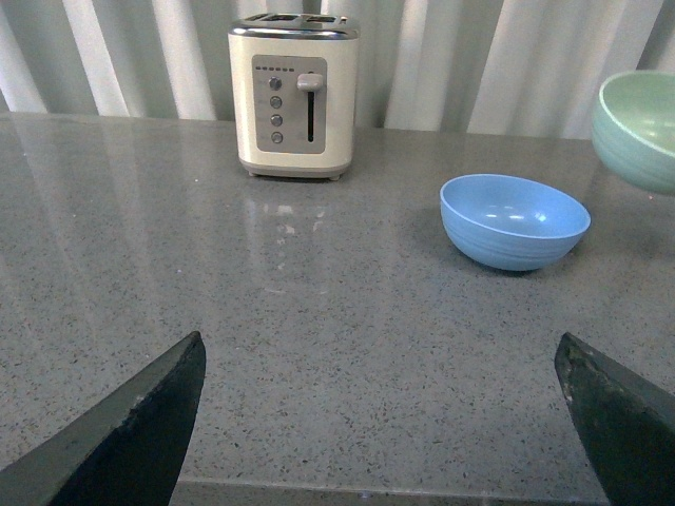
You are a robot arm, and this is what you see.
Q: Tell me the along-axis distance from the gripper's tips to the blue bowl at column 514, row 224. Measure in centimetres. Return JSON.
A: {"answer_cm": 32.6}
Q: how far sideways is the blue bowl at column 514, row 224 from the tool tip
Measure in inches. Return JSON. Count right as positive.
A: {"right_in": 7.1}
